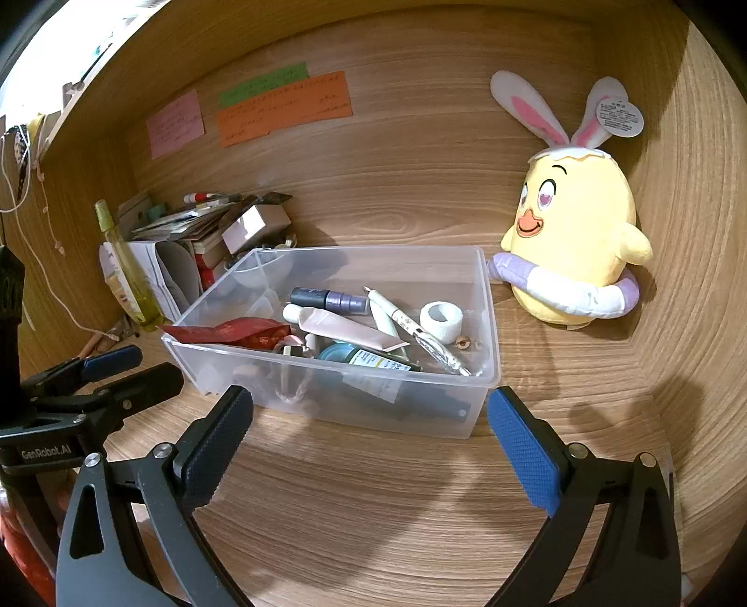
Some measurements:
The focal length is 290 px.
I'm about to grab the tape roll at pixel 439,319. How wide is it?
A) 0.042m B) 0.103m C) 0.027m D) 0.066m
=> A
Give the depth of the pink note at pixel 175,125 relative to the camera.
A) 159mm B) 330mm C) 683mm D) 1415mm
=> B
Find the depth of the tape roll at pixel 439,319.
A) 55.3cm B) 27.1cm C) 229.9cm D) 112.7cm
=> B
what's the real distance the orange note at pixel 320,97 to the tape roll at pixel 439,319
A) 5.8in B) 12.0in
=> B
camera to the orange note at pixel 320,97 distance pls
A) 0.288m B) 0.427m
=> A
